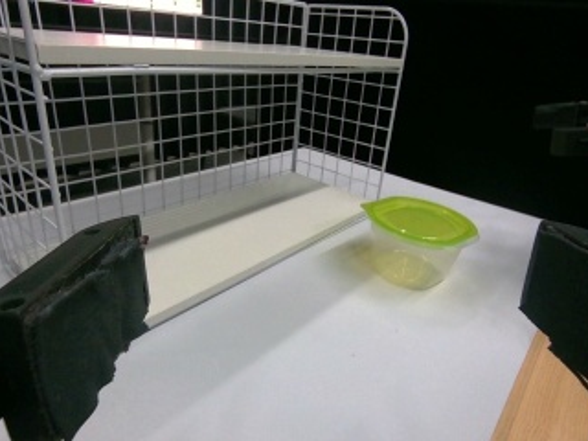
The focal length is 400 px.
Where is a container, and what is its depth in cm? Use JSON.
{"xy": [423, 234], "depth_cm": 36.6}
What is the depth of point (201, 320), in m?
0.320
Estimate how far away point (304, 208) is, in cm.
50.7
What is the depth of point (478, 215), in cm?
58.0
